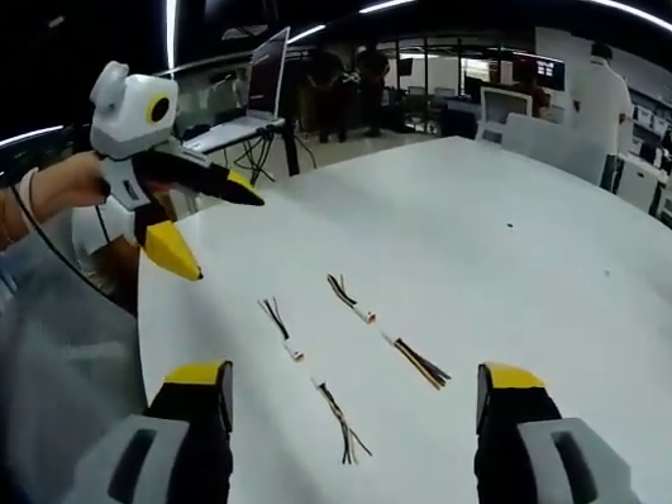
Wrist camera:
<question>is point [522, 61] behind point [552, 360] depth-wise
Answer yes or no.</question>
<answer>Yes</answer>
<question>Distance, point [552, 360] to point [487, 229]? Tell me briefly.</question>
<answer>Point [552, 360] and point [487, 229] sit about 25.9 cm from each other.</answer>
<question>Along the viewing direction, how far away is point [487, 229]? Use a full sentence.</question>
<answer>Relative to the camera, point [487, 229] sits at a depth of 40.2 cm.</answer>
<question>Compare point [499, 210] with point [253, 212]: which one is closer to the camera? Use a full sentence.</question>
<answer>In this photo, of point [499, 210] and point [253, 212], the one closer to the camera is point [499, 210].</answer>
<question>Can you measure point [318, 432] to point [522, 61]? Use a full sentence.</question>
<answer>The vector from point [318, 432] to point [522, 61] has a length of 374.7 cm.</answer>
